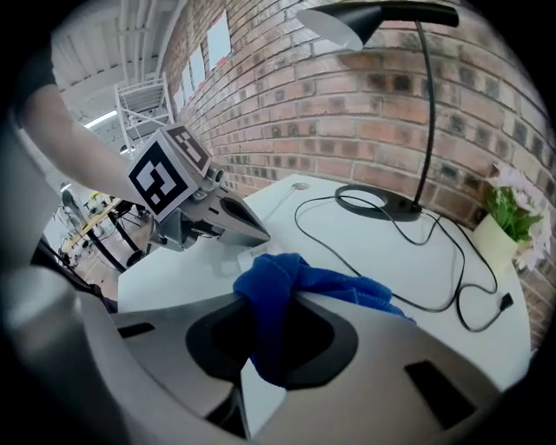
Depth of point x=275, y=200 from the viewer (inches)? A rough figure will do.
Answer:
13 inches
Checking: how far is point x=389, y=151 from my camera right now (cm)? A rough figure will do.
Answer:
24 centimetres
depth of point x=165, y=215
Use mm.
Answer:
106 millimetres
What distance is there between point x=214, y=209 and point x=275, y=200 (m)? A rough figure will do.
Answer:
0.20 metres
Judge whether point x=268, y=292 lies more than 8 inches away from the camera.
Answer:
nope
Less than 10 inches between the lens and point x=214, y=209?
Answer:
yep
